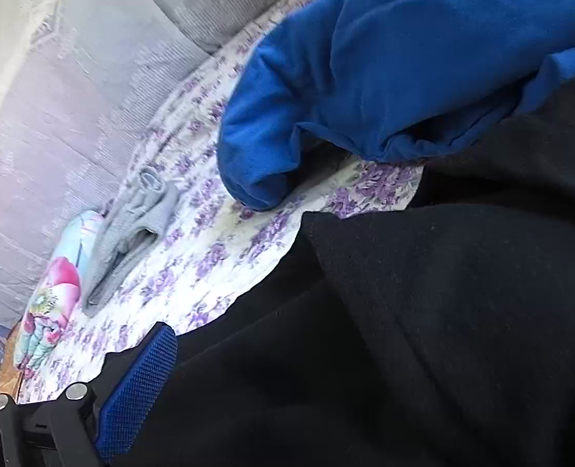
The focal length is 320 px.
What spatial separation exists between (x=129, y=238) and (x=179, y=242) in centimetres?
14.0

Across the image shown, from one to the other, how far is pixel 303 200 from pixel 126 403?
0.186 m

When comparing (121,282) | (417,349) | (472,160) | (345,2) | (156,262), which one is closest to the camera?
(417,349)

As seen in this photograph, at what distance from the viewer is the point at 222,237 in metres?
0.301

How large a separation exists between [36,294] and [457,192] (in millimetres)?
869

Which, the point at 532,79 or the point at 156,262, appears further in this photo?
the point at 156,262

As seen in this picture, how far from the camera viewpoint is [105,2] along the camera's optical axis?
1.814 ft

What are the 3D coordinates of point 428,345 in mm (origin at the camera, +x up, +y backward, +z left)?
(-24, -61, -30)

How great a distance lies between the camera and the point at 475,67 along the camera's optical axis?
0.290 feet

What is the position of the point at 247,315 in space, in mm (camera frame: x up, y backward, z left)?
(-41, -157, 20)

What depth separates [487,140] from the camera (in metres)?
0.083

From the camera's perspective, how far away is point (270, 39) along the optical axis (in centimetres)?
18.8

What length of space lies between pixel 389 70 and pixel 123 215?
1.633 ft

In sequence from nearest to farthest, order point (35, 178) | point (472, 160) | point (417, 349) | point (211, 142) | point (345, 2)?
1. point (417, 349)
2. point (472, 160)
3. point (345, 2)
4. point (211, 142)
5. point (35, 178)

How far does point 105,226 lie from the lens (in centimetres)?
55.7

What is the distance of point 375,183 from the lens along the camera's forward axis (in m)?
0.185

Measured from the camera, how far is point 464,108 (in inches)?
4.34

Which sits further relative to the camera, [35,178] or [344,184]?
[35,178]

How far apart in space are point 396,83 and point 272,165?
0.332 ft

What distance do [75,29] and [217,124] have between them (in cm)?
53.1

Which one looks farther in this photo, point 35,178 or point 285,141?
point 35,178

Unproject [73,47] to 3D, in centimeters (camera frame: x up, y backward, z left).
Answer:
(49.8, -61.1, 58.7)

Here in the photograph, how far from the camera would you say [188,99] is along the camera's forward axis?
678 millimetres
